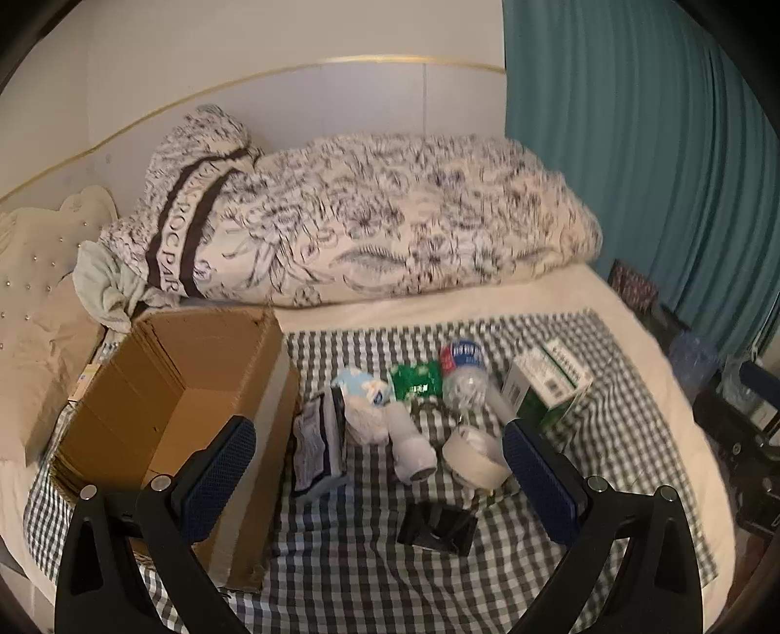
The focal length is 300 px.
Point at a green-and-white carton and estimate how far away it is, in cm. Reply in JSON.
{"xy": [549, 386], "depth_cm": 29.0}
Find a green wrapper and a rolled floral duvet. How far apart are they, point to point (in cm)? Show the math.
Green wrapper: at (417, 381), depth ≈ 40.2 cm
Rolled floral duvet: at (366, 229), depth ≈ 51.5 cm
Offset across the image ≈ 26.0 cm
Depth offset = 51.5 − 40.2 = 11.3 cm
Total distance = √(offset across the image² + depth offset²) = √(26.0² + 11.3²) = 28.3 cm
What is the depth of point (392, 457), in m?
0.337
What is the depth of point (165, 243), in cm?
45.7
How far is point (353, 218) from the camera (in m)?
0.515
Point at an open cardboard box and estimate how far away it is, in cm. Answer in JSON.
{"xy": [171, 405], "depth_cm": 37.5}
